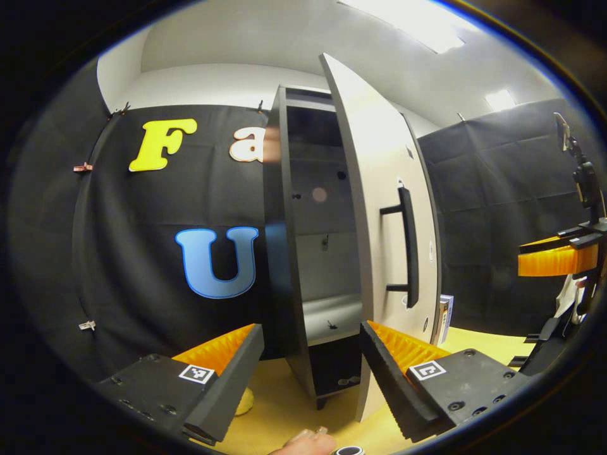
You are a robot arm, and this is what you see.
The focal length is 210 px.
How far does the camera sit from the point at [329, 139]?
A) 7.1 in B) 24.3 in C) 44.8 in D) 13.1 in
B) 24.3 in
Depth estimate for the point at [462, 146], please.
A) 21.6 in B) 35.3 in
B) 35.3 in
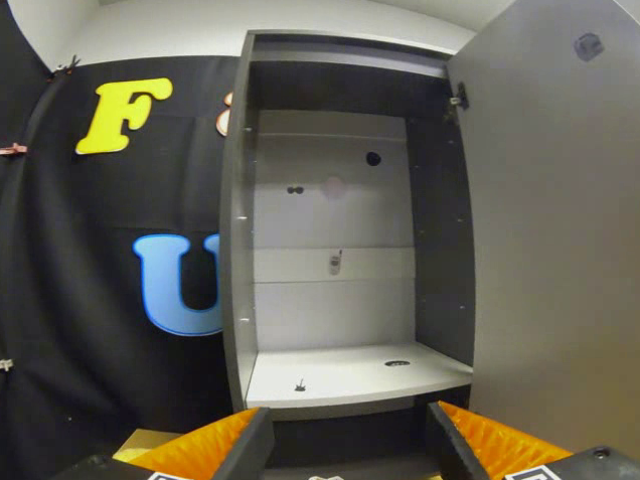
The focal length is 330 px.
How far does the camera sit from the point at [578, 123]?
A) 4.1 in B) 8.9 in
B) 8.9 in
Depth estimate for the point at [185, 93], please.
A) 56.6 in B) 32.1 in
B) 32.1 in
